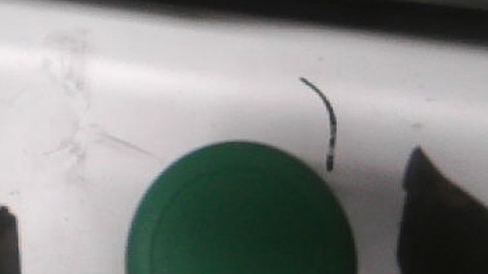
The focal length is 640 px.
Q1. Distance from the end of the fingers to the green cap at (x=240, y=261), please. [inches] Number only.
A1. 0.5

